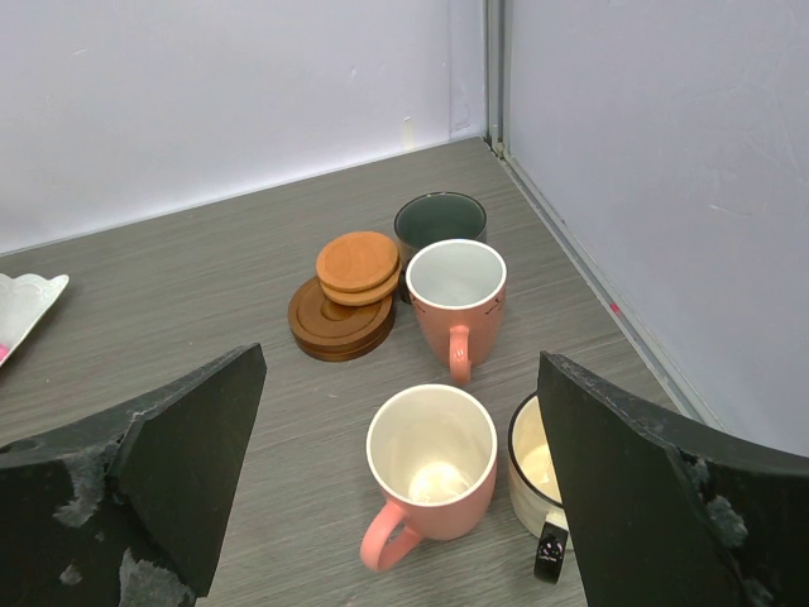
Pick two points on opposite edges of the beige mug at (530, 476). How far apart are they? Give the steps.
True span ≈ 10.2 cm
Opposite edges: (515, 411), (555, 580)
Span in pixels = √((555 - 515)² + (580 - 411)²) = 174 px
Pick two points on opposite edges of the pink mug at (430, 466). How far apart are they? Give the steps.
True span ≈ 9.8 cm
Opposite edges: (426, 537), (435, 385)
Span in pixels = √((435 - 426)² + (537 - 385)²) = 152 px
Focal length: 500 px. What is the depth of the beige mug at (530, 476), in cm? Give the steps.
Distance = focal length · true span / span in pixels = 500 · 10.2 / 174 = 29.3 cm
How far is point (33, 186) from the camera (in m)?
0.666
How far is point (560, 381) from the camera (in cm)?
12.7
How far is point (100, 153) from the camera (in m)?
0.660
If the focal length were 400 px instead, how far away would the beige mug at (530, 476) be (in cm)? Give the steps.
Distance = focal length · true span / span in pixels = 400 · 10.2 / 174 = 23.4 cm
